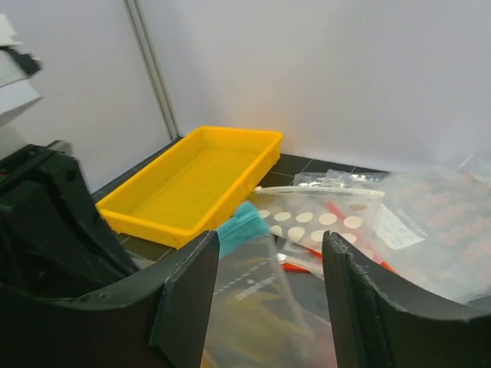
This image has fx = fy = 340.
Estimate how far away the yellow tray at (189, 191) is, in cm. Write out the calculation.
Physical size ≈ 38.0 cm
Edge pixels: (131, 234), (269, 131)
Size in the image = sqrt((269 - 131)^2 + (234 - 131)^2) = 172 px
Depth = focal length * physical size / size in the image = 340 * 38.0 / 172 = 75.1 cm
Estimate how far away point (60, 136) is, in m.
0.747
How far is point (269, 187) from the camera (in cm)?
68.7
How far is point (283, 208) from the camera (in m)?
0.640
